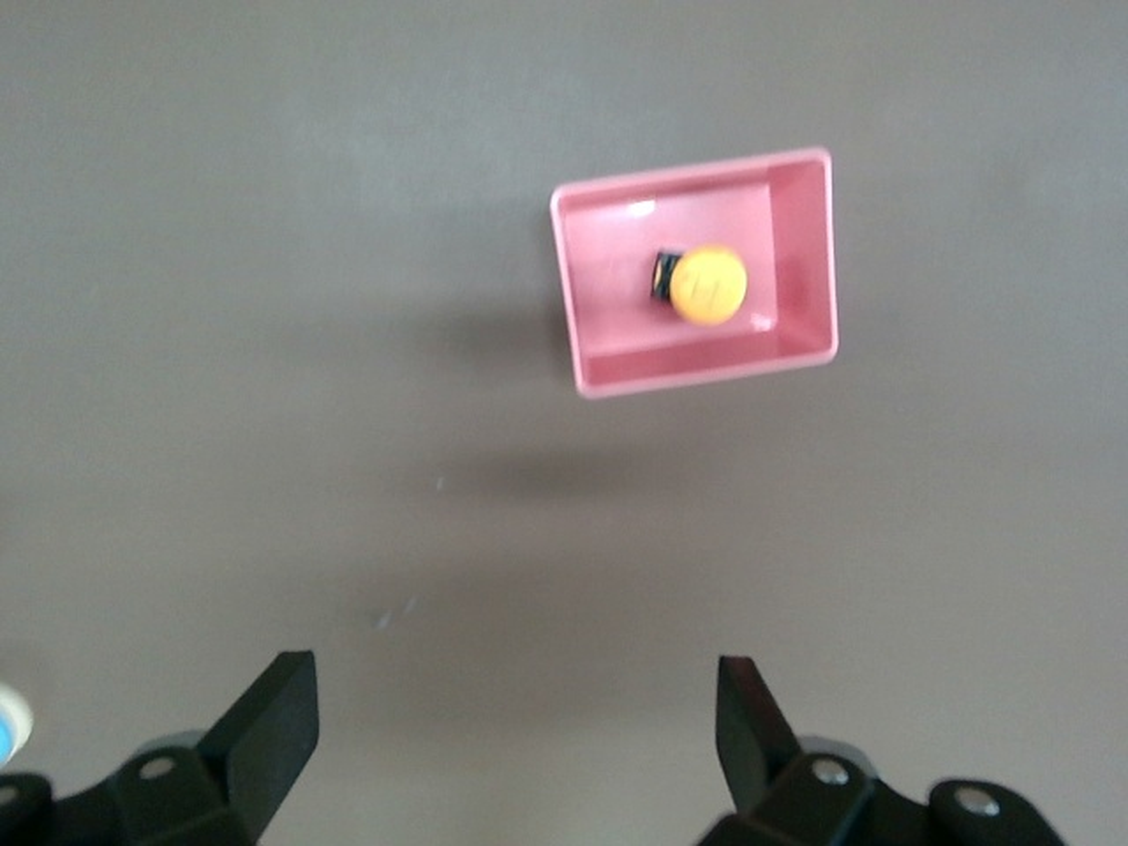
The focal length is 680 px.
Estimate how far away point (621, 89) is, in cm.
39.4
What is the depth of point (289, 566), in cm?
46.2
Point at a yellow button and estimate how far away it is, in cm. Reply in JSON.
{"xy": [711, 277], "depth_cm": 34.6}
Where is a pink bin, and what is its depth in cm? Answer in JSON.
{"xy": [762, 207], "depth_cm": 41.4}
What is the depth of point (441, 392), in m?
0.436
